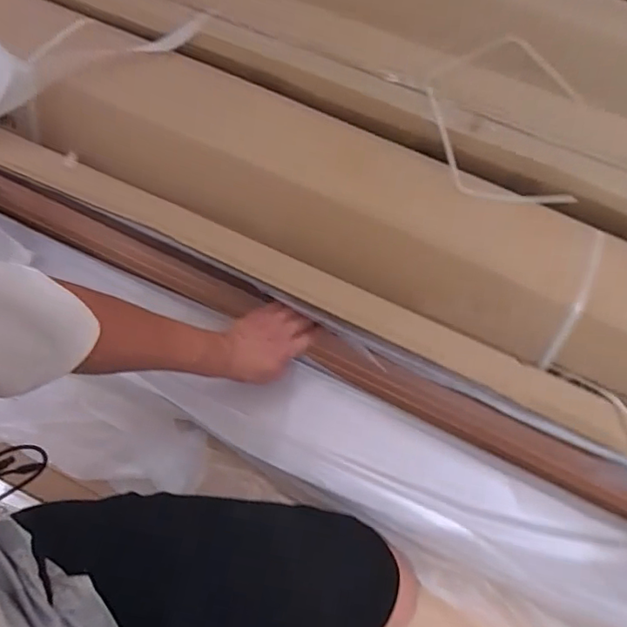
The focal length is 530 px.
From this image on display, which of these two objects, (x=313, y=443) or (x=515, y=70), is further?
(x=515, y=70)

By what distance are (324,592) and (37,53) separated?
0.89 m

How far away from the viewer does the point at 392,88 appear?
83.3cm

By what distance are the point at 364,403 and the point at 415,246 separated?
24.0cm

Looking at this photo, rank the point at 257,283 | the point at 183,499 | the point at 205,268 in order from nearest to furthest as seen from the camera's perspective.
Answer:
the point at 183,499 < the point at 257,283 < the point at 205,268

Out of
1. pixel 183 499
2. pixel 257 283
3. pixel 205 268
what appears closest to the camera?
pixel 183 499

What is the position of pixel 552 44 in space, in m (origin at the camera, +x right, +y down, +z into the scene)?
(0.360, -0.394, 0.845)

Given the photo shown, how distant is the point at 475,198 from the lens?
0.78 metres

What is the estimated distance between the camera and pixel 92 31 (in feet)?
3.10

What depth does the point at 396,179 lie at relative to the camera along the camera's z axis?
0.79 meters

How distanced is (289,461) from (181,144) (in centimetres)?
48.2

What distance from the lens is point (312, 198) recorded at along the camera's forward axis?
0.76 m

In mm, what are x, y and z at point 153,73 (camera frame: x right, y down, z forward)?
(-254, -373, 901)

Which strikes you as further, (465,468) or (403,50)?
(403,50)

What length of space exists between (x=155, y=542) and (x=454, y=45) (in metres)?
0.79

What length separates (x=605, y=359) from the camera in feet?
2.27

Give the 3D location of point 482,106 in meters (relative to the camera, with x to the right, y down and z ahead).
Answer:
(0.252, -0.297, 0.822)

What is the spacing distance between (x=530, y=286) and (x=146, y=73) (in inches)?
26.79

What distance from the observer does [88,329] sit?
1.478ft

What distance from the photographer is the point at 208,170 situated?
2.629 ft

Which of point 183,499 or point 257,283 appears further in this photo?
point 257,283

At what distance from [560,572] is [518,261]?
410mm

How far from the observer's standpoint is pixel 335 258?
75.5cm
